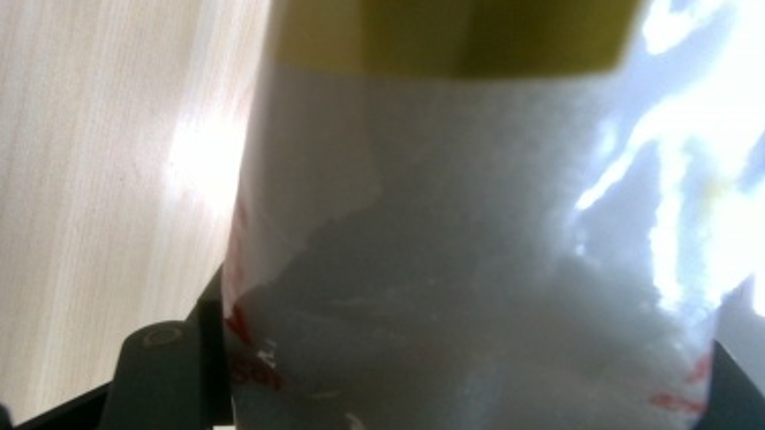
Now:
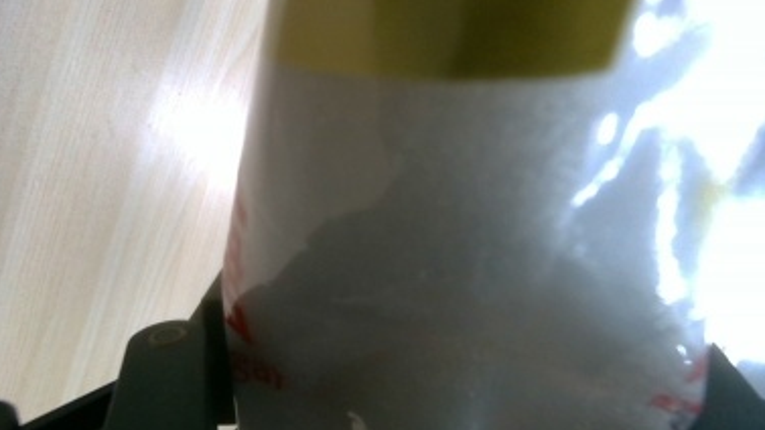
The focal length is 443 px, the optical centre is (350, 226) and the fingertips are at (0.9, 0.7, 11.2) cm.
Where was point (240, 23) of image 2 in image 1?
[245, 56]
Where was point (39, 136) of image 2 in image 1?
[73, 186]
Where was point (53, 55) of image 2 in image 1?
[79, 109]
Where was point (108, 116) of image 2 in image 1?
[133, 159]
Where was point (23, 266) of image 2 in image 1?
[69, 310]
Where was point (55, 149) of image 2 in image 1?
[88, 196]
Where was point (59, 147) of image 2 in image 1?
[92, 193]
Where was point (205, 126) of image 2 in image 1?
[223, 158]
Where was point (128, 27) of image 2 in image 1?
[143, 73]
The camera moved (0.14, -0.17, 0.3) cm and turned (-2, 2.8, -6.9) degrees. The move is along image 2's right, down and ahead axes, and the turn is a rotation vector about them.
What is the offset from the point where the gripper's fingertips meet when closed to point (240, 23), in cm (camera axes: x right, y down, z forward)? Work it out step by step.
In image 1: (245, 56)
Lens distortion: small
With the camera's turn undone = (245, 56) rotated by (2, -2.8, 6.9) degrees = (243, 23)
Shift in x = 243 − 240 = 3 px, too small to triangulate
Estimated depth ≈ 26.5 cm
Right of the camera ≈ -6.6 cm
Down from the camera ≈ -12.3 cm
From the fingertips = (right, down, depth) − fingertips = (-6.6, -12.3, 26.5) − (0.9, 0.7, 11.2) = (-7.5, -13.0, 15.3) cm
Is that point where the fingertips would close? no
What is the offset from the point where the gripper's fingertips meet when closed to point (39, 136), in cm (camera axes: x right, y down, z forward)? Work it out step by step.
In image 1: (73, 186)
Lens distortion: small
With the camera's turn undone = (73, 186) rotated by (2, -2.8, 6.9) degrees = (49, 133)
Shift in x = 49 − 39 = 10 px
Pixels from centre = 49 − 350 = -301 px
Depth = (focal length × move right − pixels from centre × move ahead) / shift = (443 × 0.14 − (-301) × 0.3) / 10 = (62.02 − (-90.3)) / 10 = 152.32 / 10 = 15.2 cm
Right of the camera = (x − centre x) × depth / focal length = (39 − 350) × 15.2 / 443 = -10.7 cm
Down from the camera = (y − centre y) × depth / focal length = (136 − 226) × 15.2 / 443 = -3.1 cm
From the fingertips = (right, down, depth) − fingertips = (-10.7, -3.1, 15.2) − (0.9, 0.7, 11.2) = (-11.6, -3.8, 4.0) cm
Is that point where the fingertips would close? no
